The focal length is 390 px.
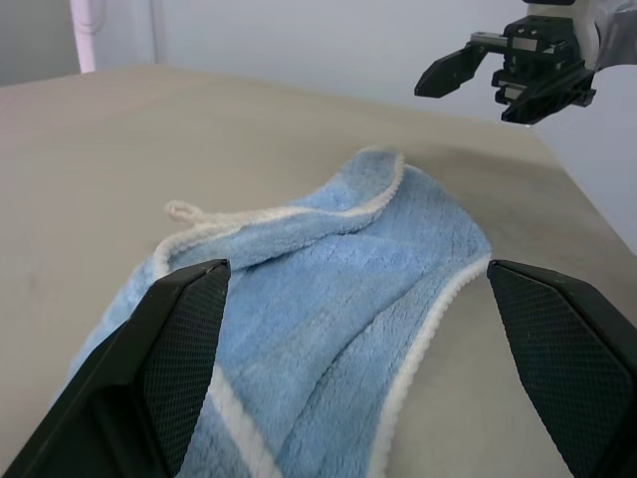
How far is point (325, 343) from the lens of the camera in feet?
0.56

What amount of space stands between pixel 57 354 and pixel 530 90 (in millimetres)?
302

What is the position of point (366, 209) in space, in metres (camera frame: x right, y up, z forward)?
(0.034, 0.022, 0.274)

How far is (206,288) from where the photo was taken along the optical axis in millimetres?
87

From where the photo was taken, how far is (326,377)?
0.16 meters

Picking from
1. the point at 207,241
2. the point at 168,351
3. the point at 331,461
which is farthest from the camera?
the point at 207,241

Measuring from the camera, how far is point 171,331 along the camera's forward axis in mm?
68

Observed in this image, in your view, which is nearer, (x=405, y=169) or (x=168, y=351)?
(x=168, y=351)

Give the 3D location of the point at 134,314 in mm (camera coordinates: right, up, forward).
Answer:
(-33, -13, 69)

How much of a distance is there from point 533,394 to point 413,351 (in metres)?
0.10

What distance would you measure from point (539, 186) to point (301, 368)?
362 mm

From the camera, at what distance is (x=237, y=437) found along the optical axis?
0.428ft

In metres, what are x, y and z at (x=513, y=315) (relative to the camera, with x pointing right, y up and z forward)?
(0.046, -0.018, 0.092)

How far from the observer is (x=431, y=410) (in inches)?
6.45

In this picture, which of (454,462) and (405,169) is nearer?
(454,462)

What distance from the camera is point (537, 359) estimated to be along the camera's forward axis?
8.0cm

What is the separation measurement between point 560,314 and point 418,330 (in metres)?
0.12

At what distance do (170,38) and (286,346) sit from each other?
2.703 feet

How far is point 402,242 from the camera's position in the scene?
0.25 m

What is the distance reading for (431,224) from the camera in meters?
0.28

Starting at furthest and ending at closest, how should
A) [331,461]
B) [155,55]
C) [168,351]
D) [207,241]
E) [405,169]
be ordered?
[155,55]
[405,169]
[207,241]
[331,461]
[168,351]

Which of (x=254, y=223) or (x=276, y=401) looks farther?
(x=254, y=223)

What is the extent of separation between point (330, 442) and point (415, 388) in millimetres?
51
